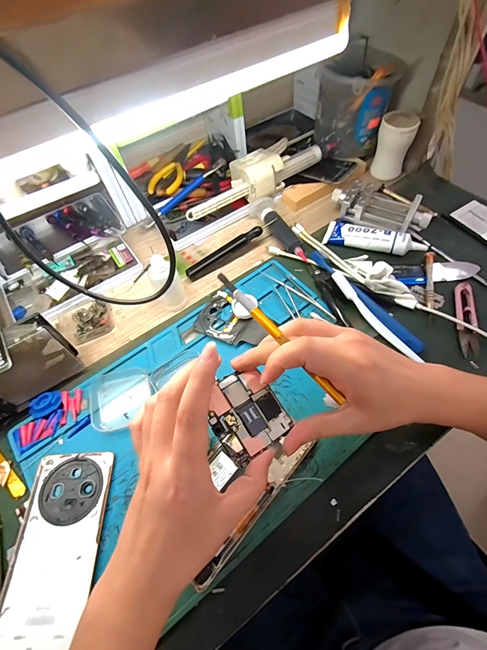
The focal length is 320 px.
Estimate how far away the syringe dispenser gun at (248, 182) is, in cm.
49.3
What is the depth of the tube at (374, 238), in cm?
44.6
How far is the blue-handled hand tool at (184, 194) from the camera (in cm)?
49.6
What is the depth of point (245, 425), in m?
0.253
